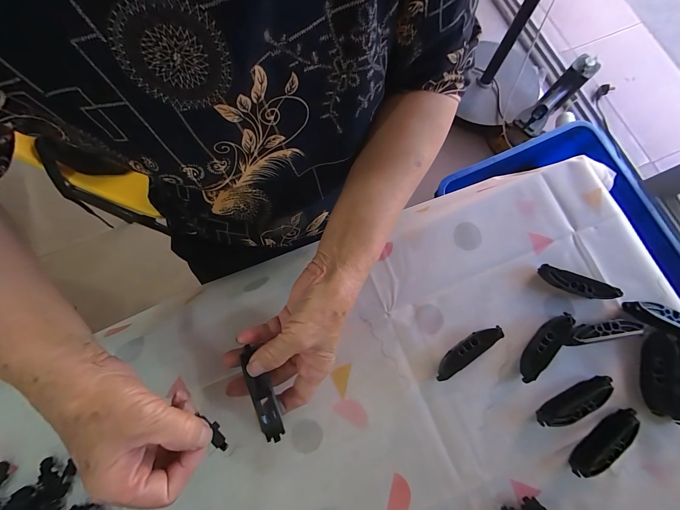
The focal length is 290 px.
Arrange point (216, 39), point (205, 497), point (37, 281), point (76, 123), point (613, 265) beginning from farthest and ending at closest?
point (613, 265), point (205, 497), point (37, 281), point (76, 123), point (216, 39)

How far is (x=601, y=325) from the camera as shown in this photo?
0.294 metres

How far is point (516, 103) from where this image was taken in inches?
38.40

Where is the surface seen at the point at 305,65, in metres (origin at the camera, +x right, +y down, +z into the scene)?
(-0.024, -0.133, 0.203)

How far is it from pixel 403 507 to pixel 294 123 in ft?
1.210

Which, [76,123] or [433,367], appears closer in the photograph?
[76,123]

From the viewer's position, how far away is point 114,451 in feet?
0.617

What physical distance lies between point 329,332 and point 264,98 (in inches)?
7.38

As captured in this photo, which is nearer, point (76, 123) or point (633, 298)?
point (76, 123)

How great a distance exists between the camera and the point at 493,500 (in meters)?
0.277

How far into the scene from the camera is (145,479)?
19.8cm

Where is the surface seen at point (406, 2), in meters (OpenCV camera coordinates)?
(0.046, -0.174, 0.200)

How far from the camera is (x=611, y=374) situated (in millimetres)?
291

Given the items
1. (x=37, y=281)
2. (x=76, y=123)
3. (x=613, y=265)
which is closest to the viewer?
(x=76, y=123)

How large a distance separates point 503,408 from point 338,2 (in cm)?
37.1

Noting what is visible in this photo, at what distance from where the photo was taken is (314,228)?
0.394 meters

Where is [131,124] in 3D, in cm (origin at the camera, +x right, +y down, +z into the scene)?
(-14.9, -9.4, 20.8)

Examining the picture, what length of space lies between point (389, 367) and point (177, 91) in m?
0.298

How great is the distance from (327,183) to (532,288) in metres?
0.251

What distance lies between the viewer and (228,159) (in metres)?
0.257

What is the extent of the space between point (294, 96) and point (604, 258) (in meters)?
0.358

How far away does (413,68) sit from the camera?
24.4 centimetres

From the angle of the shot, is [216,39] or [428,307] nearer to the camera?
[216,39]
